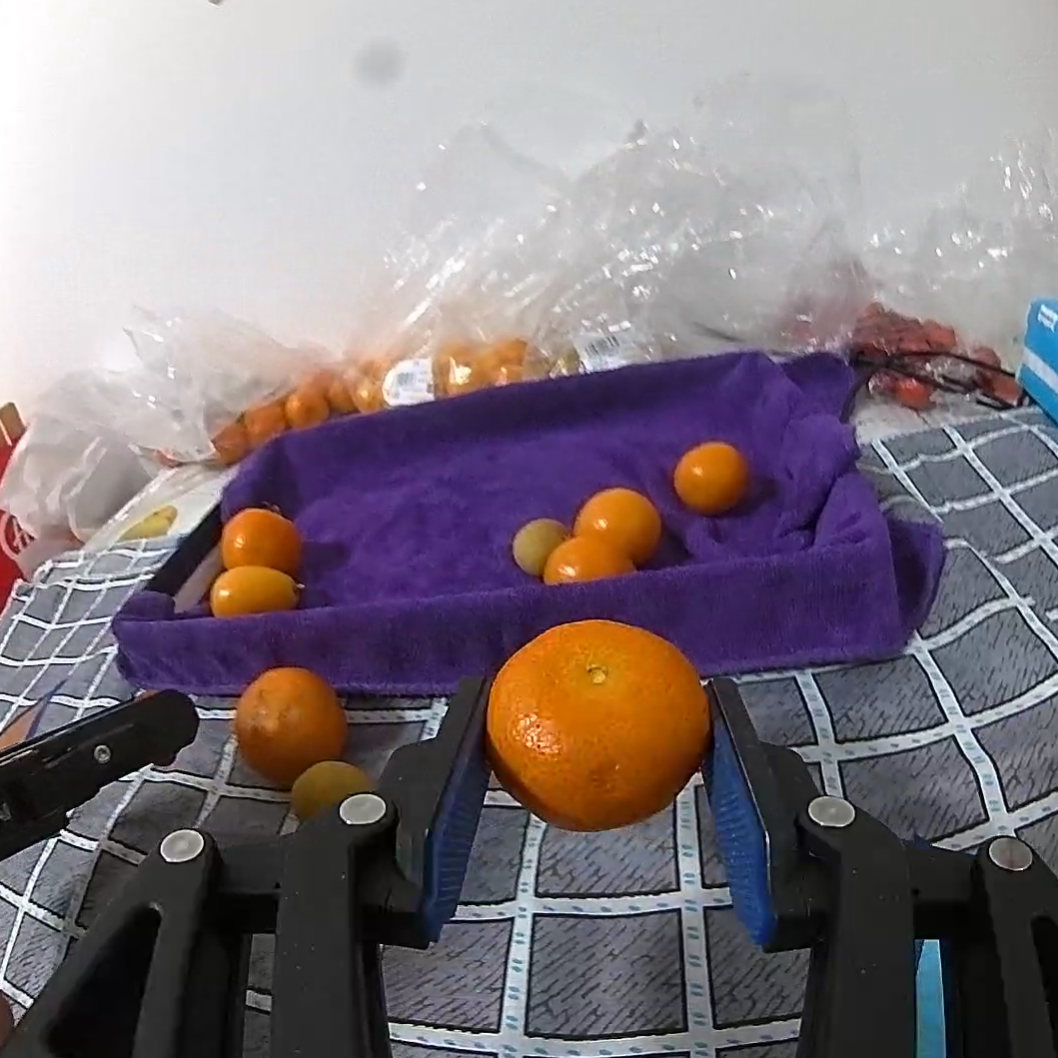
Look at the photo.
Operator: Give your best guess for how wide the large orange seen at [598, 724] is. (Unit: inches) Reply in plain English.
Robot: Somewhere near 1.5 in.
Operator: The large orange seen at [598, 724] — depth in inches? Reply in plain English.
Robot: Around 3.8 in.
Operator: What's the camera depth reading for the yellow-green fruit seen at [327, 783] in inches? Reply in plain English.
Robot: Roughly 6.3 in.
